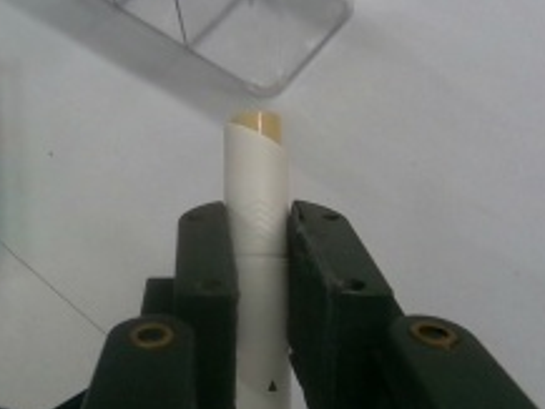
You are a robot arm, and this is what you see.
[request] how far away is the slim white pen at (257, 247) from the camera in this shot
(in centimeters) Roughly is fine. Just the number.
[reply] 9
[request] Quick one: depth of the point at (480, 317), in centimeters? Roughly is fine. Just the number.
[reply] 18
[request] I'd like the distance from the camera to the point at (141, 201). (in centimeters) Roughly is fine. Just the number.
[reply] 19
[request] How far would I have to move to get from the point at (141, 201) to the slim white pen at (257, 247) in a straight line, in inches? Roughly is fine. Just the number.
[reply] 4
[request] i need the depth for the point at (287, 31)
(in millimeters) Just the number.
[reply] 189
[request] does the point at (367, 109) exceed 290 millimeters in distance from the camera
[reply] no
